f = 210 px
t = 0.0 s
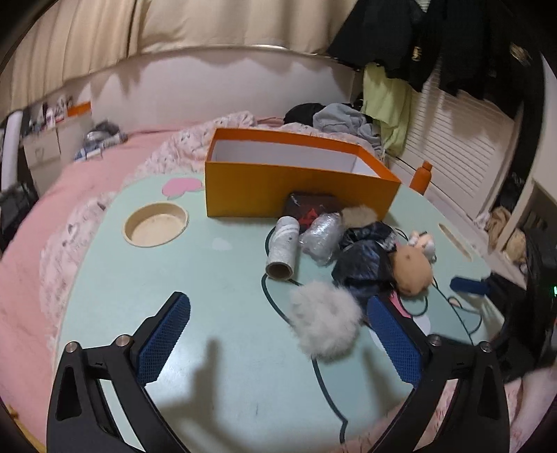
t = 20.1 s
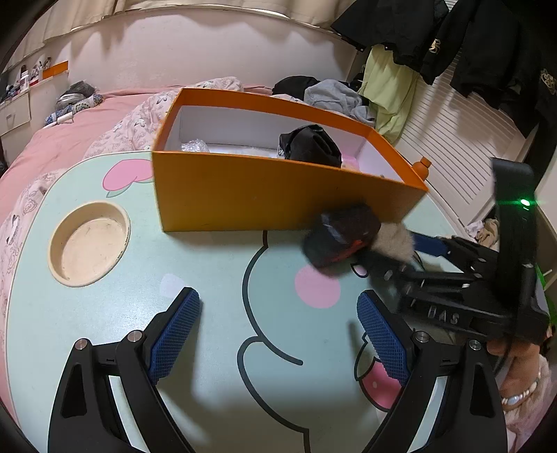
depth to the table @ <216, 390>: 8 centimeters
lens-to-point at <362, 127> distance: 24 centimeters
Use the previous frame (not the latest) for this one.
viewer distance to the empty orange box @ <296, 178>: 21 centimeters
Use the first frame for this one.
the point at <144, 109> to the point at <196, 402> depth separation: 93 centimeters
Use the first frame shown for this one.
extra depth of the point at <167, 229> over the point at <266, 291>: 4 centimeters
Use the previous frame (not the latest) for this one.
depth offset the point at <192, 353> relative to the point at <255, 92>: -103 centimeters
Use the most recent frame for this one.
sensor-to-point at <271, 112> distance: 20 centimeters
